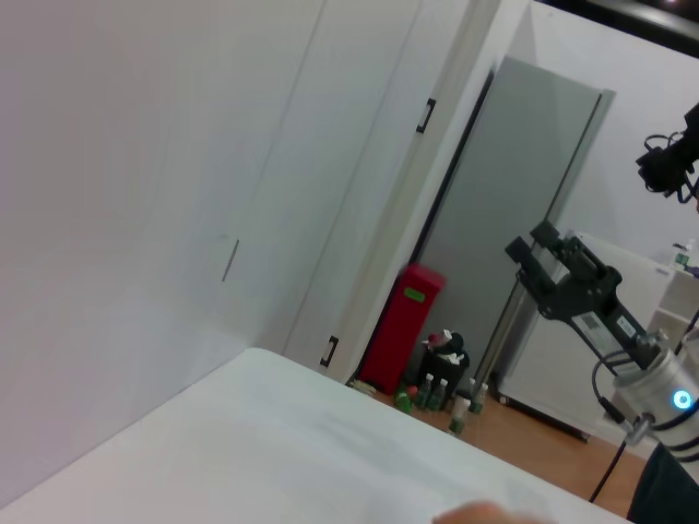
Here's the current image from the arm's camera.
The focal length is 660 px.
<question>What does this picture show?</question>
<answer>It shows a tilted view of a room with a white table in front, a robot arm with a black gripper on the right, and a red container and bottles on the floor behind.</answer>
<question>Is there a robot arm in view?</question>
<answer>Yes, on the right side.</answer>
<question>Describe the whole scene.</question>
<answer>A white tabletop fills the lower part of a tilted view, next to a plain white wall or panel. Beyond it, a tall red container, a dark bin and several bottles sit on a brown floor near a grey panel. On the right is a robot arm with a black two-fingered gripper and a glowing blue ring.</answer>
<question>What distance is the red bin seen at 403,329 from the camera at (m)? Digits only.</question>
<answer>2.46</answer>
